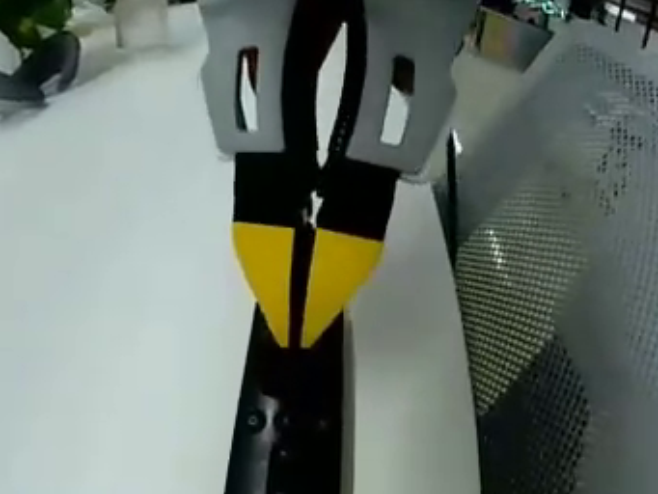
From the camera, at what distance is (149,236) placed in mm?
223

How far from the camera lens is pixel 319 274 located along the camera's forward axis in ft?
0.450

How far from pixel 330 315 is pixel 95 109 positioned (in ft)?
1.320

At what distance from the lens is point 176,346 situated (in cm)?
16.8

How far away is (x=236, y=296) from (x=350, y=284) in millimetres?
77

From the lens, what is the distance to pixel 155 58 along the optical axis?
1.783 feet

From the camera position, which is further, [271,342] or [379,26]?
[271,342]

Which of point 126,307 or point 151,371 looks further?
point 126,307

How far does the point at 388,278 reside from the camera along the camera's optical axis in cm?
21.0

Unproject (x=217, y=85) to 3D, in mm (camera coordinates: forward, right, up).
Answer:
(124, -35, 55)

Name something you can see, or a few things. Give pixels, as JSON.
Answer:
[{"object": "potted plant", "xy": [12, 6]}]

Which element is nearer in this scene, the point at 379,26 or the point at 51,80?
the point at 379,26

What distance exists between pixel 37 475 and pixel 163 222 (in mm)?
160

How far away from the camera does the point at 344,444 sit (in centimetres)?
14.2

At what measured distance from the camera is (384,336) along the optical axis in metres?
0.182

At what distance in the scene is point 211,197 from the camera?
0.254 metres

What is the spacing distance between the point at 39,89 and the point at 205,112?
262 millimetres

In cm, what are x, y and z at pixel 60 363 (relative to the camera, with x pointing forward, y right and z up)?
(15.3, -12.4, -4.9)
